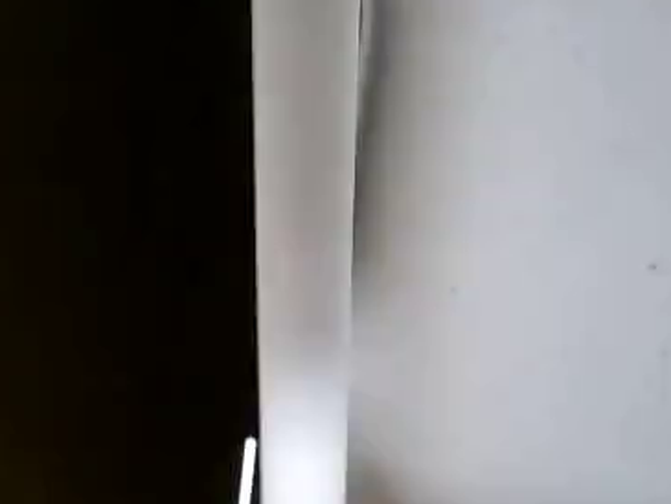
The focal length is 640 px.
What's the camera's distance to pixel (x=580, y=22)?
1: 9.6 centimetres 2: 4.7 centimetres
=> 1: 9.6 centimetres
What's the camera's distance to pixel (x=418, y=254)?
1: 18.2 centimetres 2: 3.6 centimetres 3: 10.6 centimetres 4: 6.2 centimetres
=> 3: 10.6 centimetres
What's the camera's distance to pixel (x=506, y=105)?
1: 50.7 centimetres 2: 10.0 centimetres 3: 29.5 centimetres 4: 17.2 centimetres
=> 2: 10.0 centimetres
What's the camera's distance to pixel (x=622, y=190)?
1: 5.7 centimetres 2: 9.6 centimetres
=> 2: 9.6 centimetres
What's the camera's distance to pixel (x=609, y=247)?
1: 9.7 centimetres 2: 17.3 centimetres
=> 1: 9.7 centimetres
What's the camera's distance to pixel (x=636, y=43)?
1: 9.4 centimetres 2: 16.4 centimetres 3: 28.7 centimetres 4: 50.3 centimetres
=> 1: 9.4 centimetres
i need the depth for pixel (x=532, y=440)
1: 45.2 centimetres 2: 21.5 centimetres 3: 10.2 centimetres
=> 3: 10.2 centimetres
